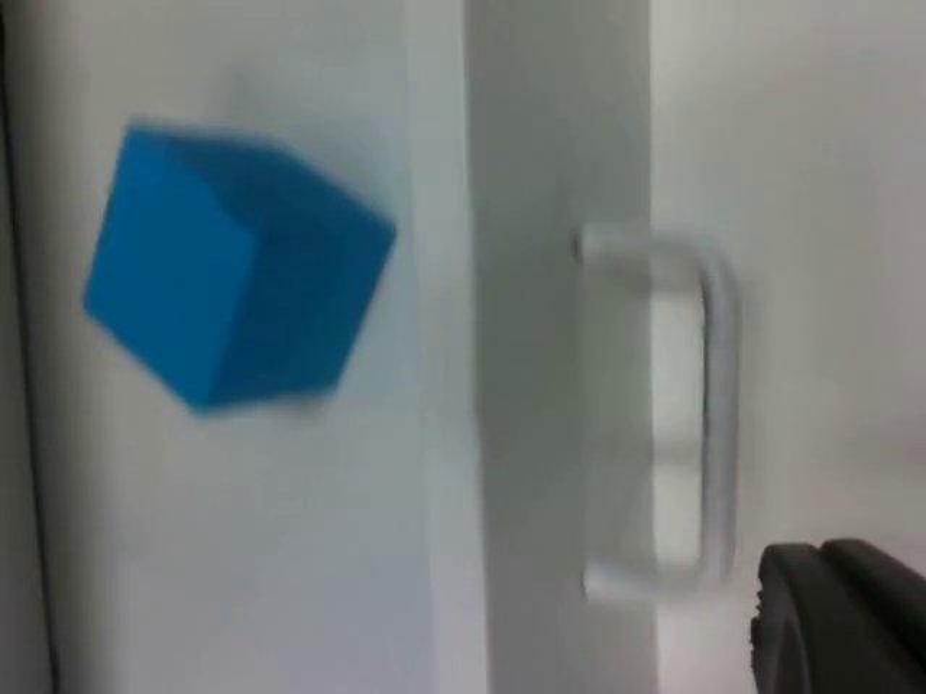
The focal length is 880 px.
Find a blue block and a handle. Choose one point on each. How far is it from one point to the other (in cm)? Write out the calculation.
Blue block: pixel (239, 263), depth ≈ 20.2 cm
Handle: pixel (718, 448), depth ≈ 19.1 cm
Difference in the image plane ≈ 11.3 cm
Depth difference = 20.2 - 19.1 = 1.1 cm
Total distance = √(difference in the image plane² + depth difference²) = √(11.3² + 1.1²) = 11.4 cm
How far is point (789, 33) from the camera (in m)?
0.175
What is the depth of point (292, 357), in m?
0.235
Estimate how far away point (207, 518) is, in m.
0.309
